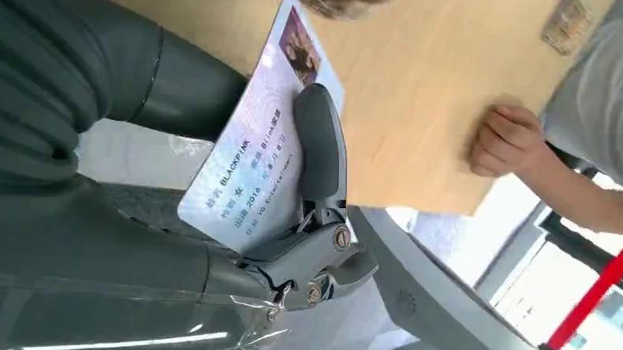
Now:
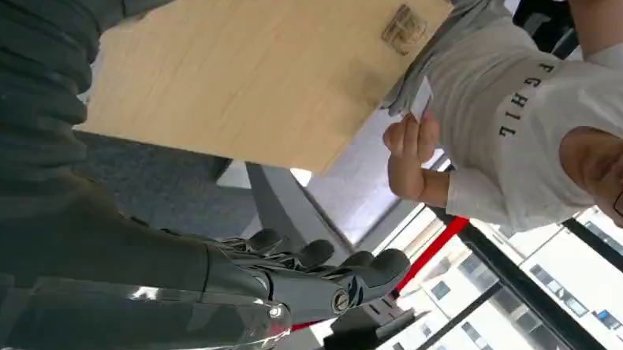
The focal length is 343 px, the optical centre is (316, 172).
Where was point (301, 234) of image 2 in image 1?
[425, 287]
